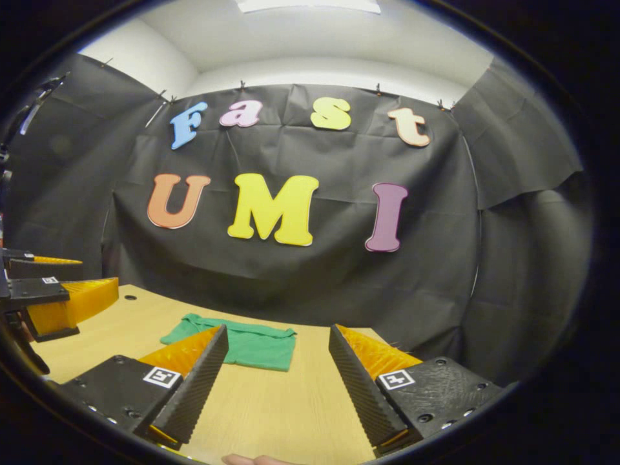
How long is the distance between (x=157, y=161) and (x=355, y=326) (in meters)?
1.325

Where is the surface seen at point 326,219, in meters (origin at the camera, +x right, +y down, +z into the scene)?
(0.063, -0.053, 0.771)

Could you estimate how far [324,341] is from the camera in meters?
0.601

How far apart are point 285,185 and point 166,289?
743mm

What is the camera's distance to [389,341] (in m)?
0.695

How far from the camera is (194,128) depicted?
849 mm

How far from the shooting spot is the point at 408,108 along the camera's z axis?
824mm

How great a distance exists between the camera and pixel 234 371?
35.0cm

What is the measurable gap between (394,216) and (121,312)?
1073 millimetres

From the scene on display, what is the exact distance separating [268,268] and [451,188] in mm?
895

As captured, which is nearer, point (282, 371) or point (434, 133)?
point (282, 371)

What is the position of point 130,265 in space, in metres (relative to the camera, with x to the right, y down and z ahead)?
(-0.878, 0.183, 0.714)

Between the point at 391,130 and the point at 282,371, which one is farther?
the point at 391,130

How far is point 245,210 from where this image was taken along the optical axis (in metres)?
0.786

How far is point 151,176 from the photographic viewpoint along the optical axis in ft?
2.568

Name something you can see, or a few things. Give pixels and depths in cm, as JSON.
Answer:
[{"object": "shirt", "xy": [254, 345], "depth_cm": 48.0}]

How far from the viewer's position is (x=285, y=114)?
844mm
